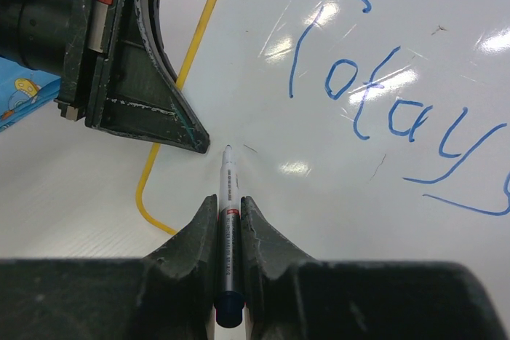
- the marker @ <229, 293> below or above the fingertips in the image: below
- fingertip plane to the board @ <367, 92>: 8.4 centimetres
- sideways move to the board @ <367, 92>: 8.8 centimetres to the right
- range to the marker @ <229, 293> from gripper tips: 5.9 centimetres
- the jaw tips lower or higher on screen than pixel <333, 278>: higher
